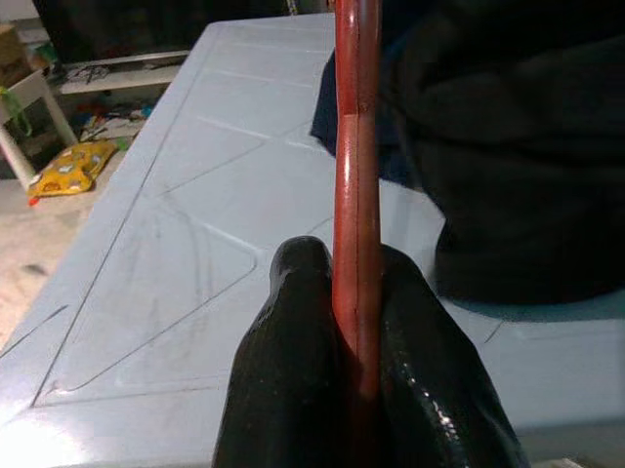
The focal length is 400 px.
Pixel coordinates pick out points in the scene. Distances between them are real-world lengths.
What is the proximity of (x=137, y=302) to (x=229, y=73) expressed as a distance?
1.214 ft

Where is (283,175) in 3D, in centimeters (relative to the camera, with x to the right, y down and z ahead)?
(-2.2, -4.3, 28.5)

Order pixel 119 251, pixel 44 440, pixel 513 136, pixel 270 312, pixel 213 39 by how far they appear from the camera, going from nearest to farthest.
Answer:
pixel 270 312 < pixel 44 440 < pixel 513 136 < pixel 119 251 < pixel 213 39

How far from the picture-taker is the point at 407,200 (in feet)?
0.81

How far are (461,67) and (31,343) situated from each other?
25.4 cm

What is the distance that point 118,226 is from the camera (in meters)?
0.25

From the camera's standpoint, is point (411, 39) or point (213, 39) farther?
point (213, 39)

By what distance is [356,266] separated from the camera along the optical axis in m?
0.07

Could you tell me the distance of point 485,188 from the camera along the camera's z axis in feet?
0.61

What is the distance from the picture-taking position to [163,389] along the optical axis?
0.16m

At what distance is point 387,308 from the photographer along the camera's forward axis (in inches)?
2.66

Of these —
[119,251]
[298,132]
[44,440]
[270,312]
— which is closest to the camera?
[270,312]

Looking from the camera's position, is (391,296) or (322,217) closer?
(391,296)

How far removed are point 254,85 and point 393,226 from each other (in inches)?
11.64

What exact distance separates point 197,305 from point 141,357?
0.03 m

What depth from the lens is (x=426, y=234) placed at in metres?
0.22

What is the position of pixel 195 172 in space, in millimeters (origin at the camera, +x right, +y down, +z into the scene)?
(-90, -48, 301)

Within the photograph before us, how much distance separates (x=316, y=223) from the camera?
237mm

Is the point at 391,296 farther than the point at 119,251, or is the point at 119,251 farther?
the point at 119,251

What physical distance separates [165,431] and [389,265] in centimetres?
12.0

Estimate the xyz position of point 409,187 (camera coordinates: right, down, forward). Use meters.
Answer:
(0.062, -0.031, 0.255)

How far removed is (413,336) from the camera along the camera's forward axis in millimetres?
61

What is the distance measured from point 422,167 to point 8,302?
1467mm
